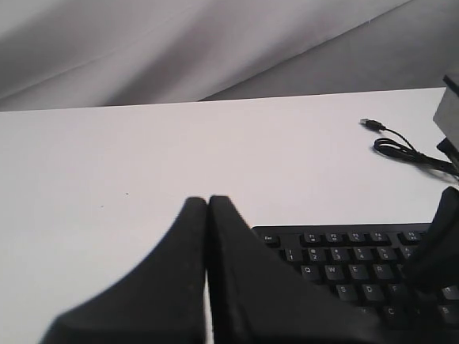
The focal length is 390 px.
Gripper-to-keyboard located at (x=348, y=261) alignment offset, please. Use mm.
Right 119 mm, down 140 mm.
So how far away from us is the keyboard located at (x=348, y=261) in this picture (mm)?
327 mm.
